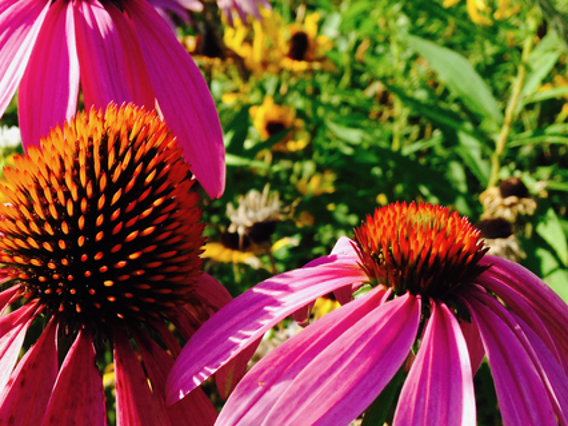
Q: Can you tell how far the pink coneflower flower head at pixel [435, 395] is from the camera?
A: 5.9 inches
Q: What depth does the camera see the spiny seed cone at pixel [102, 222] at?
A: 6.9 inches
Q: Does the camera see the surface at [292, 409] at a greater distance than the surface at [91, 127]?
A: no
Q: What's the distance from my viewpoint to the surface at [43, 366]?
A: 6.8 inches
Q: distance from camera to the surface at [316, 355]?
A: 6.2 inches
